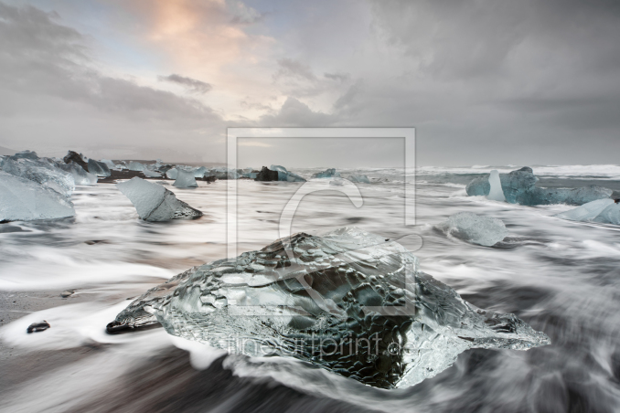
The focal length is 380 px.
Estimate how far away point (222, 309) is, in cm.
126.0
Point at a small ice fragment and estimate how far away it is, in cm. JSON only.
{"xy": [16, 197], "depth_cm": 295.4}
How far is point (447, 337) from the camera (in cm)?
124.3
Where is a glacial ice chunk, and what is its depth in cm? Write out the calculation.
Location: (327, 308)
Edge pixels: (133, 301), (547, 337)
Size in pixels = √((547 − 133)² + (337 − 301)²) = 416 px
Actual size ≈ 139.3 cm
Distance = focal length × actual size / size in pixels = 380 × 139.3 / 416 = 127.2 cm
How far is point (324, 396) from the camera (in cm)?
118.1
